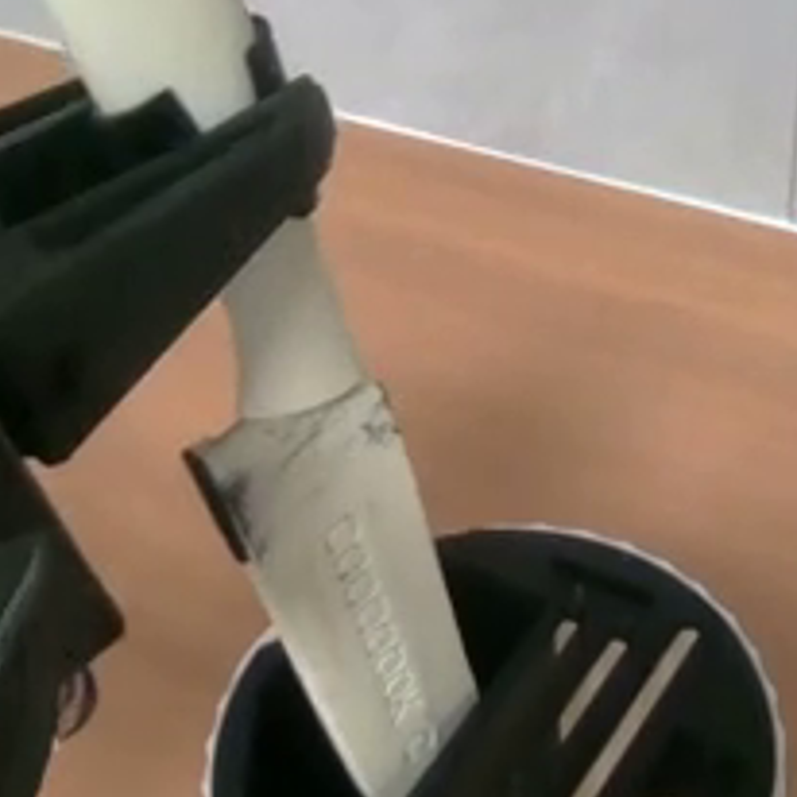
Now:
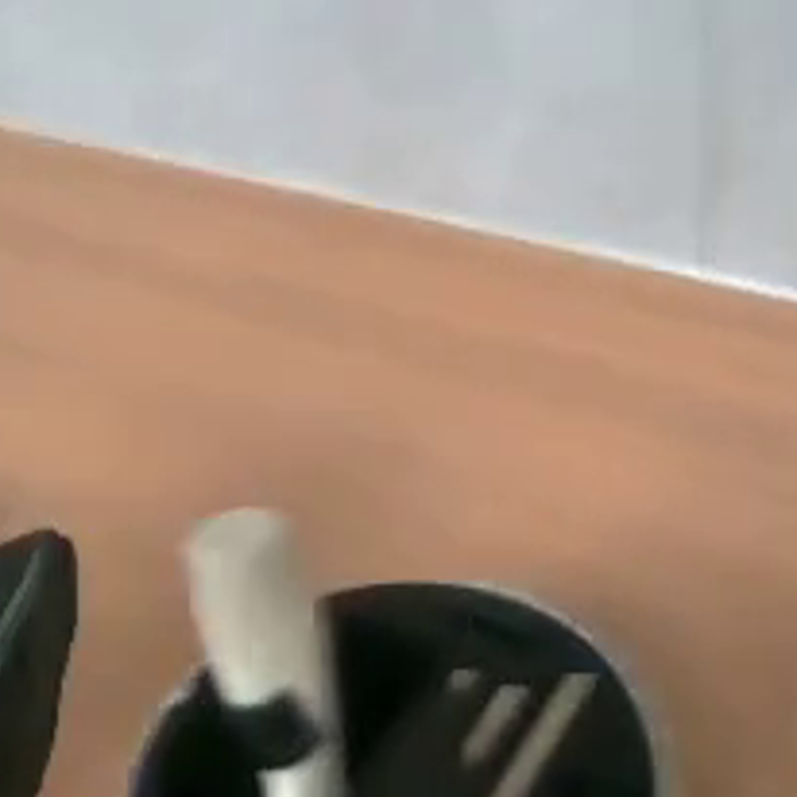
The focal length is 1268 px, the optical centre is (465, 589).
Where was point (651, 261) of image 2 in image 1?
[733, 212]
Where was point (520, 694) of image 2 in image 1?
[621, 650]
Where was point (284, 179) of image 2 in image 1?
[355, 119]
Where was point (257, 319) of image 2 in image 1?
[326, 261]
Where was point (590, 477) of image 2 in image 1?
[666, 433]
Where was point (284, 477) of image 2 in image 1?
hidden
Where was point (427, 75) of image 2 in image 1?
[510, 12]
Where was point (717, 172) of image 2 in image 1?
out of view
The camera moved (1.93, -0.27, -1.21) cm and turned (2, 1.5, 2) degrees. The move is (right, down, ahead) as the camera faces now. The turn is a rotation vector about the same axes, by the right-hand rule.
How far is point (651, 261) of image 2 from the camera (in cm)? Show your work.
Match in image 1: (733, 212)
Lens distortion: small
With the camera's turn undone = (733, 212) rotated by (-2, -1.5, -2) degrees = (684, 253)
Shift in x = 684 - 651 = 33 px
Pixels from centre = 684 - 465 = 219 px
Depth = (focal length × move right - pixels from centre × move ahead) / shift = (1268 × 1.93 - 219 × (-1.21)) / 33 = (2447.24 - (-264.99)) / 33 = 2712.23 / 33 = 82.2 cm
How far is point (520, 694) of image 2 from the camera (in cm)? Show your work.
Match in image 1: (621, 650)
Lens distortion: small
With the camera's turn undone = (621, 650) rotated by (-2, -1.5, -2) degrees = (591, 689)
Shift in x = 591 - 520 = 71 px
Pixels from centre = 591 - 465 = 126 px
Depth = (focal length × move right - pixels from centre × move ahead) / shift = (1268 × 1.93 - 126 × (-1.21)) / 71 = (2447.24 - (-152.46)) / 71 = 2599.7 / 71 = 36.6 cm
